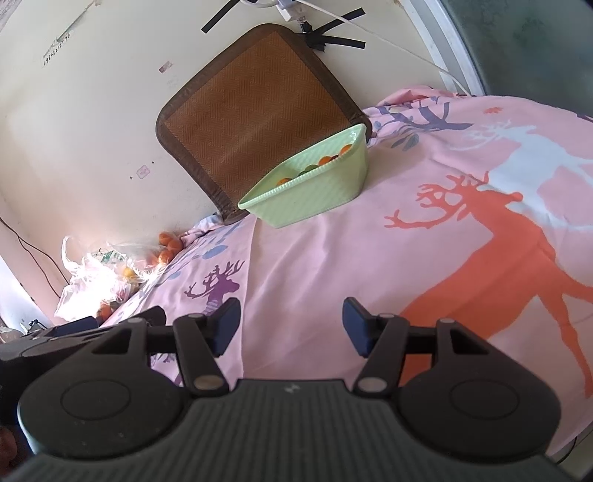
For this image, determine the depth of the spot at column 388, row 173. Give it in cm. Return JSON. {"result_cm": 30.3}
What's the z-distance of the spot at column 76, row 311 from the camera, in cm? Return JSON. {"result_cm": 50.4}
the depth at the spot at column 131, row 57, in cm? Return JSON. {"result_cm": 47.0}
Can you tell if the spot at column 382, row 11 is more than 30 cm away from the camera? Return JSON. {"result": true}
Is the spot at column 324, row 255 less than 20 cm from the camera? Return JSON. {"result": false}
